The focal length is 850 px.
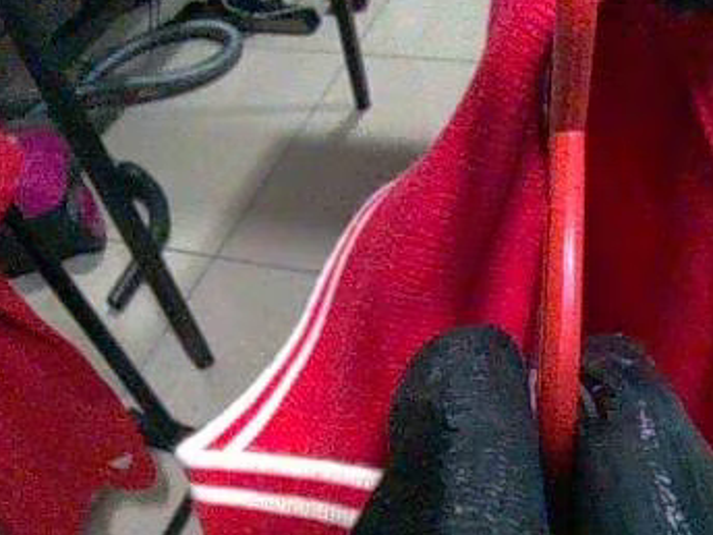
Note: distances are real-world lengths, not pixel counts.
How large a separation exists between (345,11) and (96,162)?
607 mm

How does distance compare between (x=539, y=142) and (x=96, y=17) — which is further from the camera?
(x=96, y=17)

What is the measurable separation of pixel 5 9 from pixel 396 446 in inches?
31.86

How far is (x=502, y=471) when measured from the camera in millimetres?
65

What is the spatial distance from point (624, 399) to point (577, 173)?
0.025 m

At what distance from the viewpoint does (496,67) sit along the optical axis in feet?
0.387

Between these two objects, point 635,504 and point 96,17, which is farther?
point 96,17

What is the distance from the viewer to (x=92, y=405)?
2.667 feet

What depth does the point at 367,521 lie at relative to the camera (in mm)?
68

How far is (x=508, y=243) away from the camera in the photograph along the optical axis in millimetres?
126

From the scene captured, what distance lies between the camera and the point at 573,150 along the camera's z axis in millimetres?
87

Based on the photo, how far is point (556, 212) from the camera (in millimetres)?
83

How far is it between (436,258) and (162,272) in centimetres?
93.1

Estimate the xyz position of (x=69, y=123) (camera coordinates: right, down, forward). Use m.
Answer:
(-0.276, -0.138, 0.864)

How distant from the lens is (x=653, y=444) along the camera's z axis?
6.7cm

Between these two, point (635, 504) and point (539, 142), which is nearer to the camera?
point (635, 504)

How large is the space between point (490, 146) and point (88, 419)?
0.762m

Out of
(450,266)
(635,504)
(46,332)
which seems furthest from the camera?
(46,332)

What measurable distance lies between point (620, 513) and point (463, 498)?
1.2cm

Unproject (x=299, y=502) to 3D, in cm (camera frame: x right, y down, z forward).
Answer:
(-0.8, 3.4, 12.1)

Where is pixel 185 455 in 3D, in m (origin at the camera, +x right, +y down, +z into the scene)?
(-0.025, 0.029, 0.130)

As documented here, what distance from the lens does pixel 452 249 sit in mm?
127

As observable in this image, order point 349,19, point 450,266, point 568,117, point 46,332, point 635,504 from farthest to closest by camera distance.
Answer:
point 349,19 → point 46,332 → point 450,266 → point 568,117 → point 635,504
